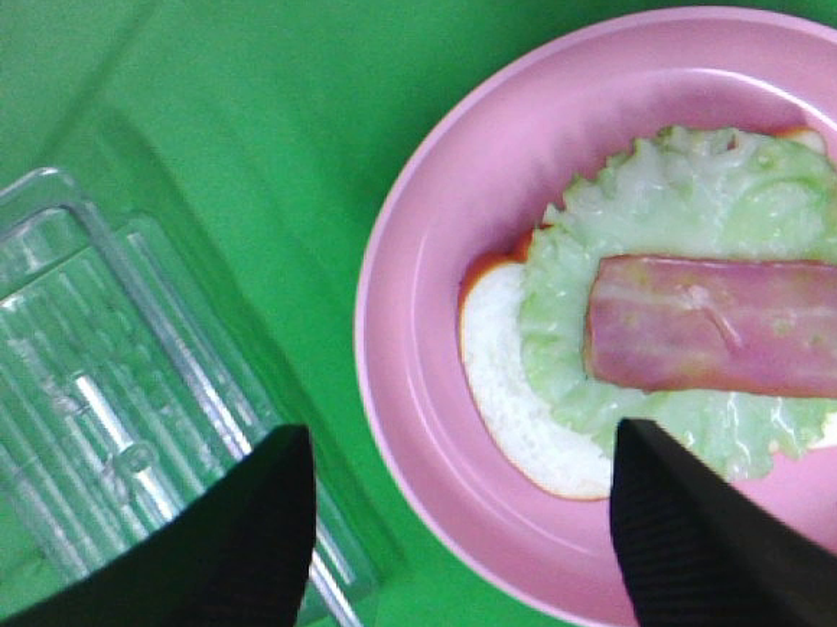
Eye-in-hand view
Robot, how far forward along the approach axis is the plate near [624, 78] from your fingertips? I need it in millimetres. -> about 134 millimeters
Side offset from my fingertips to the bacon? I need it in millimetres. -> 96 millimeters right
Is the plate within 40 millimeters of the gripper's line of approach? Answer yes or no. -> no
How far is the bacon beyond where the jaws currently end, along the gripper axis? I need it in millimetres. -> about 103 millimeters
